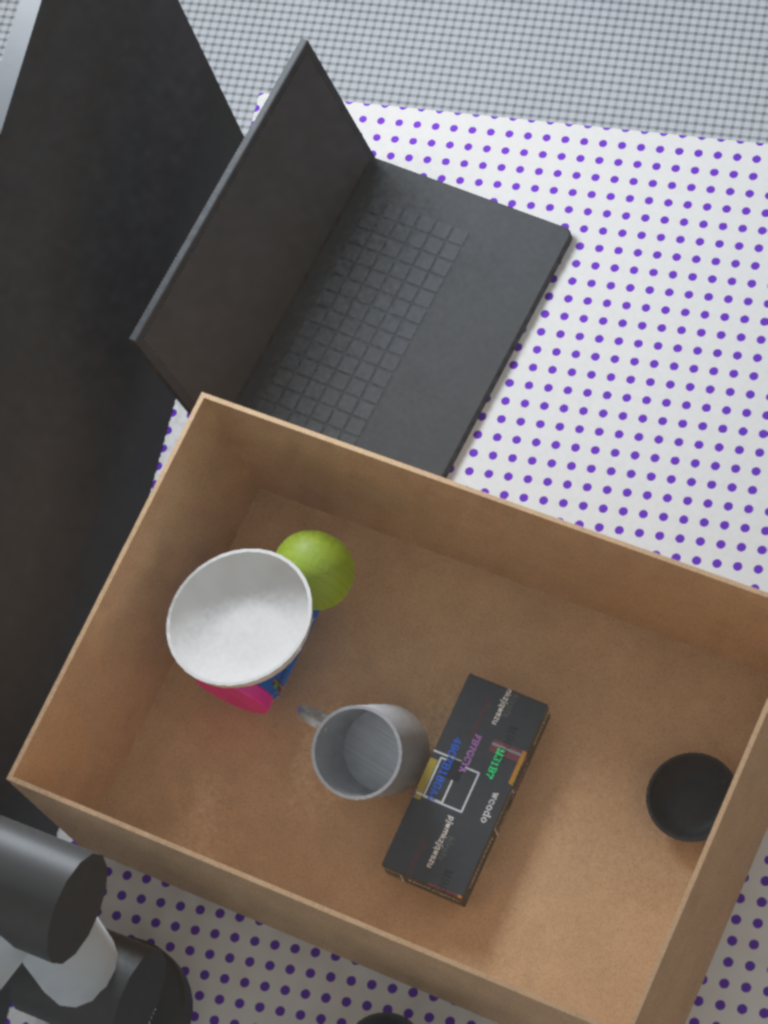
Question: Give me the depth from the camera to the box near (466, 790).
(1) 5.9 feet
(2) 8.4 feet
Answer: 2

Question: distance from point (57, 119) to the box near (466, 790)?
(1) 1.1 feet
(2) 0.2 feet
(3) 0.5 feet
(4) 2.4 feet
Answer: 4

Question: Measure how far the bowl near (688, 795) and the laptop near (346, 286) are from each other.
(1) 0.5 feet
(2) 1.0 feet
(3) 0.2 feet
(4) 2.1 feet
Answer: 4

